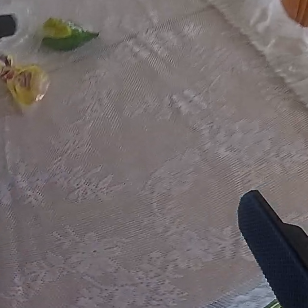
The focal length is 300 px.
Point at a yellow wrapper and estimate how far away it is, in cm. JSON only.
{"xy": [20, 80], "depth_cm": 31.3}
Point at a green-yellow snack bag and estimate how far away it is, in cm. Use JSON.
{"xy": [67, 36], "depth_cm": 34.7}
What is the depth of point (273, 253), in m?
0.078
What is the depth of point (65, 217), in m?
0.245
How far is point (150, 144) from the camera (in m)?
0.271
